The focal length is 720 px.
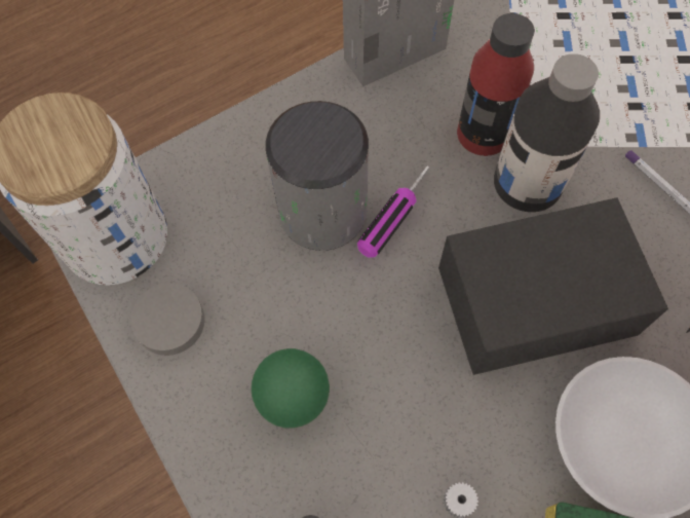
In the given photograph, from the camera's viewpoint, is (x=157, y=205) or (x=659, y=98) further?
(x=659, y=98)

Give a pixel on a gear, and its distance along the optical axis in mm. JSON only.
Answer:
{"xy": [466, 496], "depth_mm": 501}

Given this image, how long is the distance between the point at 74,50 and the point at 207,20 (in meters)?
0.334

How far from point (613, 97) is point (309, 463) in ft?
1.375

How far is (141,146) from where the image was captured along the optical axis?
1630 millimetres

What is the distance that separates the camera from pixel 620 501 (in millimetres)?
500

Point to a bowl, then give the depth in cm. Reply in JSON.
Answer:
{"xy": [638, 438], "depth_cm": 52.7}

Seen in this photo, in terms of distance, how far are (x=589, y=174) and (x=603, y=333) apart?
0.525ft

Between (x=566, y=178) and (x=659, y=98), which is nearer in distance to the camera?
(x=566, y=178)

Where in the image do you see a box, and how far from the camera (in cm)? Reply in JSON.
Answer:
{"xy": [548, 285], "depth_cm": 51.6}

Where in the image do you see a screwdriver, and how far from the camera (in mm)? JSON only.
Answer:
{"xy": [388, 220], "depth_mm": 584}

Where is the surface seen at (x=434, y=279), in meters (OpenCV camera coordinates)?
(0.073, 0.016, 0.585)

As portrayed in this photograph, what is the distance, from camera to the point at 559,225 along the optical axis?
0.535m

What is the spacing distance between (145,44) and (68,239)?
1379 millimetres

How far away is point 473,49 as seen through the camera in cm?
68.0

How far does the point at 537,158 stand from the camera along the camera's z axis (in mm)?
538

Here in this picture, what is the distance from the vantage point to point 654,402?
534 millimetres

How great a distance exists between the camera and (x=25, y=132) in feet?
1.551

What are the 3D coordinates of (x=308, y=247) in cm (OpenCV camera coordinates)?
(-3.0, -1.0, 59.0)

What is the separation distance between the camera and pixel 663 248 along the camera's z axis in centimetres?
59.3
